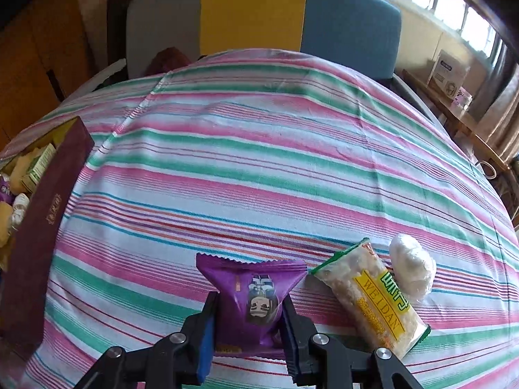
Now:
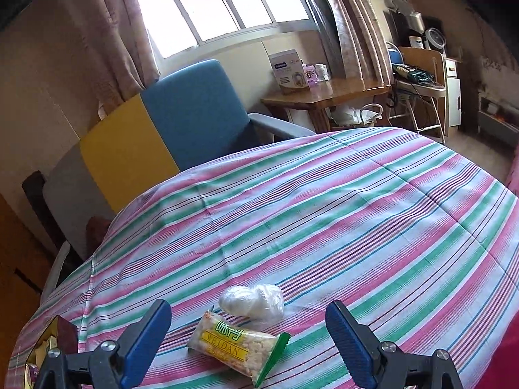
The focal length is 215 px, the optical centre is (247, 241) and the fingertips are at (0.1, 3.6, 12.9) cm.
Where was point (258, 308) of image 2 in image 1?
[425, 282]
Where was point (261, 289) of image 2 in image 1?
[434, 264]
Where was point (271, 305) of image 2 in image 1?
[428, 286]
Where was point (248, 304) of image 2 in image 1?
[424, 273]
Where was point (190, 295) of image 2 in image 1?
[327, 198]
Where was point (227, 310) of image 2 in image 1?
[402, 263]
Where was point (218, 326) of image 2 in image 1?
[385, 277]
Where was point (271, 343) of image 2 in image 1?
[421, 332]
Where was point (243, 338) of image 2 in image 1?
[406, 311]
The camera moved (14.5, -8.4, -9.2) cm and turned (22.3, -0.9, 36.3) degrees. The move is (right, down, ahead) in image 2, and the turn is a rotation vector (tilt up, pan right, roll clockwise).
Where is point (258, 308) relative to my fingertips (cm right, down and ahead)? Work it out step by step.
In image 1: (425, 282)
Lens distortion: too large to triangulate
Depth by eye ≈ 21.6 cm
Right of the camera ≈ 1.1 cm
Down from the camera ≈ 6.9 cm
From the fingertips = (right, down, depth) − fingertips = (1.1, 6.9, 21.6) − (0.1, 3.6, 12.9) = (1.0, 3.3, 8.7) cm
Between the fingers? no
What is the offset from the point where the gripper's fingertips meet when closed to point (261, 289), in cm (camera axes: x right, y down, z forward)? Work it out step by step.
In image 1: (434, 264)
Lens distortion: too large to triangulate
Depth by eye ≈ 22.5 cm
Right of the camera = (x − centre x) × depth ÷ focal length = (261 − 247) × 22.5 ÷ 215 = 1.5 cm
Down from the camera = (y − centre y) × depth ÷ focal length = (289 − 241) × 22.5 ÷ 215 = 5.0 cm
From the fingertips = (right, down, depth) − fingertips = (1.5, 5.0, 22.5) − (0.1, 3.6, 12.9) = (1.4, 1.4, 9.6) cm
Between the fingers? no
